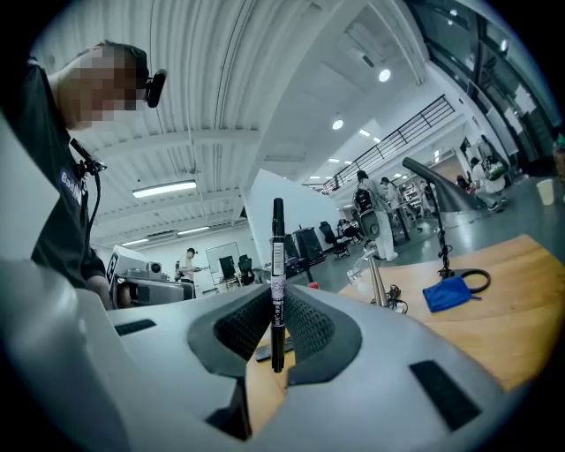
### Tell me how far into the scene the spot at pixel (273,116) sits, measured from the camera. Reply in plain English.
The z-distance from the camera to the spot at pixel (273,116) is 1.45 meters.

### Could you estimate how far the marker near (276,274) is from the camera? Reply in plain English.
The marker near (276,274) is at a depth of 0.10 meters.

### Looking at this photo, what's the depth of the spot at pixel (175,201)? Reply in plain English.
Seen from the camera, the spot at pixel (175,201) lies at a depth of 2.80 meters.

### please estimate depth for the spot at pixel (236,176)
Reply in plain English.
In camera coordinates, the spot at pixel (236,176) has a depth of 2.91 meters.

